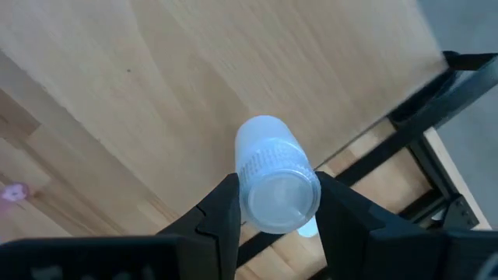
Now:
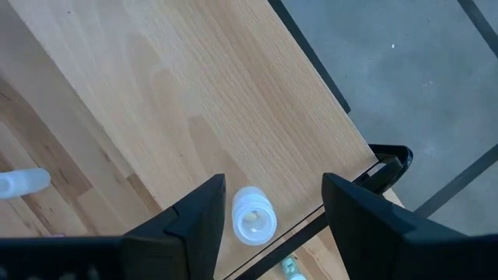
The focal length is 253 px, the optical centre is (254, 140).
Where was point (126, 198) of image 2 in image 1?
[91, 137]
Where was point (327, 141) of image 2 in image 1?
[371, 36]
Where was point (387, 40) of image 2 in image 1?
out of view
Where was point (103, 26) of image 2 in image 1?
out of view
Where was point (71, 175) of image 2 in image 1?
[9, 112]
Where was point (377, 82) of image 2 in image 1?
out of view
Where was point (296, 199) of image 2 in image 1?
[319, 131]
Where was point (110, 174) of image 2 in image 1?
[62, 108]
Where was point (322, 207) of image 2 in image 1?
[356, 141]
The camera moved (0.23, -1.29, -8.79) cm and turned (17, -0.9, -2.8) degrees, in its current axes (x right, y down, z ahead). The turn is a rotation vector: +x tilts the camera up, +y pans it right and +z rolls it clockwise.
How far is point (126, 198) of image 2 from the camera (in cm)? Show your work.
In image 1: (91, 137)
Lens distortion: small
Corrected for the turn = (91, 137) rotated by (-17, 0.9, 2.8) degrees = (89, 205)
Parallax in x = 89 - 126 = -37 px
Pixels from centre = 89 - 254 = -165 px
Depth = (focal length * move right - pixels from centre * move ahead) / parallax = (253 * 0.23 - (-165) * (-8.79)) / (-37) = (58.19 - 1450.35) / (-37) = -1392.16 / (-37) = 37.6 cm
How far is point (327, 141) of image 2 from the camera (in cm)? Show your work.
In image 1: (371, 36)
Lens distortion: small
Corrected for the turn = (371, 36) rotated by (-17, 0.9, 2.8) degrees = (371, 121)
Parallax in x = 371 - 327 = 44 px
Pixels from centre = 371 - 254 = 117 px
Depth = (focal length * move right - pixels from centre * move ahead) / parallax = (253 * 0.23 - 117 * (-8.79)) / 44 = (58.19 - (-1028.43)) / 44 = 1086.62 / 44 = 24.7 cm
